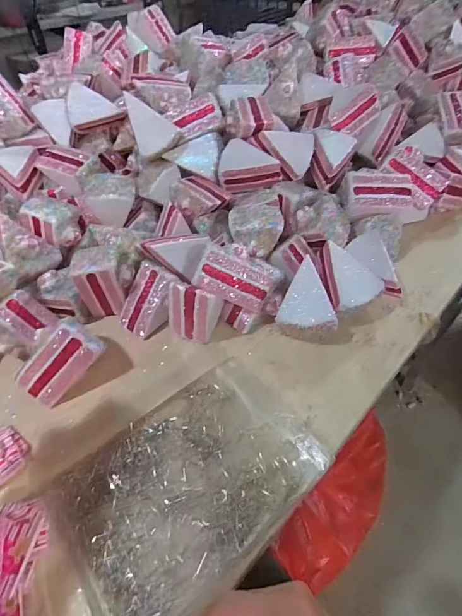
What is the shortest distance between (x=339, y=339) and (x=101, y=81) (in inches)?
24.54

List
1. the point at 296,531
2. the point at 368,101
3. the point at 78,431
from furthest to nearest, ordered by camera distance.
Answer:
the point at 296,531, the point at 368,101, the point at 78,431

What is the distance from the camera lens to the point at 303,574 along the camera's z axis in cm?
90.8

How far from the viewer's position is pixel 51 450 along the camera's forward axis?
14.88 inches

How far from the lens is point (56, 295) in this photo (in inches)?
18.65

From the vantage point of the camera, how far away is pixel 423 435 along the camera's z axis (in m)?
1.61

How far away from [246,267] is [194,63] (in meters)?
0.49

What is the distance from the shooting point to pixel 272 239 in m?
0.49

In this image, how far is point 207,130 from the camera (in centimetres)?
58.8

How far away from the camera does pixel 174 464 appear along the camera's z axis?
363 millimetres

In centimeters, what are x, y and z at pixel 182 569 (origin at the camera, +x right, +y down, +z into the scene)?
(-4.0, 21.5, 30.6)

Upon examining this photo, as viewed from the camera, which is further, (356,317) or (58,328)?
(356,317)

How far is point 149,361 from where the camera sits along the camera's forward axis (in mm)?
455

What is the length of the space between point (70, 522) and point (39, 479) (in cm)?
5.5

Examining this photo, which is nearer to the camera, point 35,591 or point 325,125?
point 35,591

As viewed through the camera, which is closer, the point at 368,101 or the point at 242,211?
the point at 242,211

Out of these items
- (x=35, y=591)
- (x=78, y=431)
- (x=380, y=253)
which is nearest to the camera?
(x=35, y=591)

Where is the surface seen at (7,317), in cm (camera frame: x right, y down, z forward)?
(-26.3, 1.1, 43.8)

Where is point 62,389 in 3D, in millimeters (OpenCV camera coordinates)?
(-187, 91, 414)

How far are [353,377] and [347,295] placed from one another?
0.10 meters

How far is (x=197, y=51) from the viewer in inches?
26.96

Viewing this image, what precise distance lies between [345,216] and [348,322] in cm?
15.0

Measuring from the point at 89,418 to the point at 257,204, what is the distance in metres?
0.34
